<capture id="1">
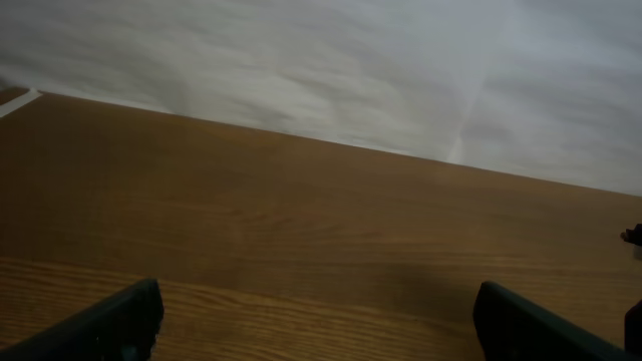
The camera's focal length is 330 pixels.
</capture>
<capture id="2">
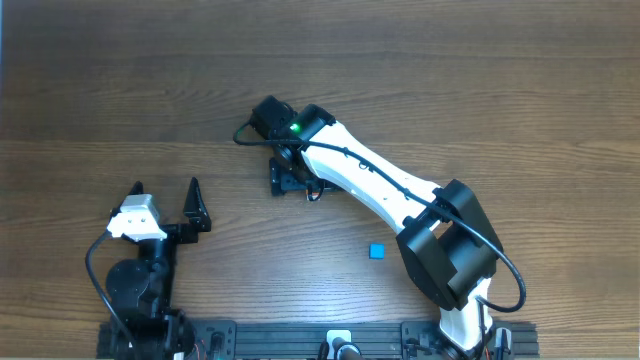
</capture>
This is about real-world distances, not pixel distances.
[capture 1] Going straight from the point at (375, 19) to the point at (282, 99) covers 21.1 cm.
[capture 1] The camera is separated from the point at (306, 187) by 48.7 cm.
